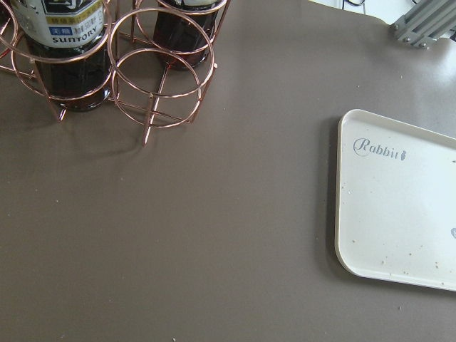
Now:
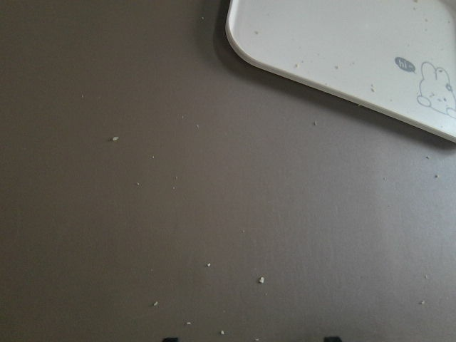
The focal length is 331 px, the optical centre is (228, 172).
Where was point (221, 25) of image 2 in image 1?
[330, 242]
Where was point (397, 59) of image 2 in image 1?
[452, 230]
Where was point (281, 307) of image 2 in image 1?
out of view
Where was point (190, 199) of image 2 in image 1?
out of view
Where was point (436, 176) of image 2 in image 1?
out of view
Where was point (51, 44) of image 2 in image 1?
[230, 291]
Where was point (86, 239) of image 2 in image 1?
out of view
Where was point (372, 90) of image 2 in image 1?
[436, 267]
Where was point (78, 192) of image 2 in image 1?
out of view
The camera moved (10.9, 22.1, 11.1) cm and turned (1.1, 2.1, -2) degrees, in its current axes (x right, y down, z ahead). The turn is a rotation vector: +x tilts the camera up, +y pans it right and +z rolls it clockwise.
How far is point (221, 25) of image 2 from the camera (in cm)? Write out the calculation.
In image 1: (330, 242)
Lens distortion: small
Corrected for the turn = (330, 242) rotated by (-1.1, -2.1, 2) degrees = (315, 251)
Parallax in y = 251 − 25 = 226 px
Pixels from centre = 251 − 172 = 79 px
Depth = (focal length × move down − pixels from centre × move ahead) / parallax = (331 × 22.1 − 79 × 11.1) / 226 = (7315.1 − 876.9) / 226 = 6438.2 / 226 = 28.5 cm
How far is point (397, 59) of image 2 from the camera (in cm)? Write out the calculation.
In image 1: (452, 230)
Lens distortion: small
Corrected for the turn = (452, 230) rotated by (-1.1, -2.1, 2) degrees = (433, 243)
Parallax in y = 243 − 59 = 184 px
Pixels from centre = 243 − 172 = 71 px
Depth = (focal length × move down − pixels from centre × move ahead) / parallax = (331 × 22.1 − 71 × 11.1) / 184 = (7315.1 − 788.1) / 184 = 6527 / 184 = 35.5 cm
